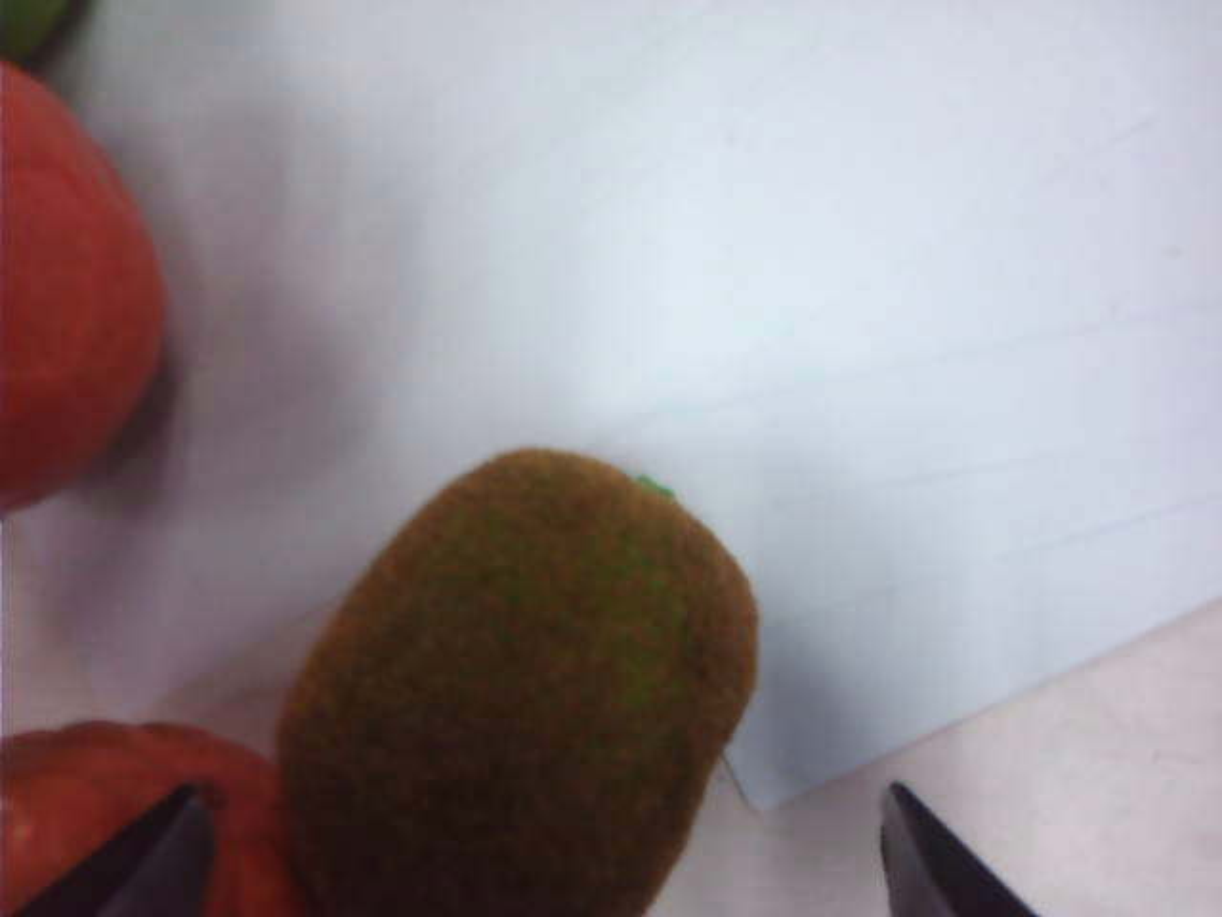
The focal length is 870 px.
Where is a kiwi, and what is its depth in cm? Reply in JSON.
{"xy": [516, 705], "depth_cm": 10.3}
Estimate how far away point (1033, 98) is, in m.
0.149
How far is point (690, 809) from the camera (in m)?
0.108
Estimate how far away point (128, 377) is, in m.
0.133
